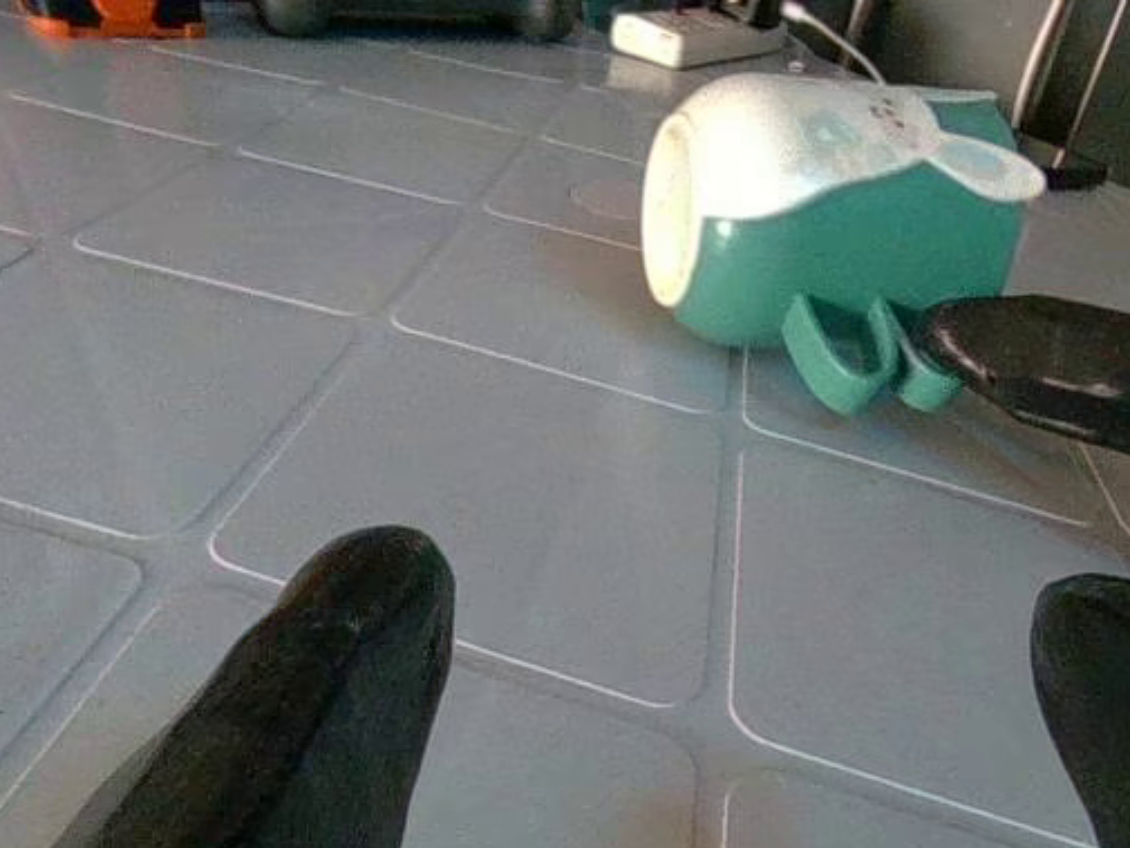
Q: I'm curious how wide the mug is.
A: 105 mm.
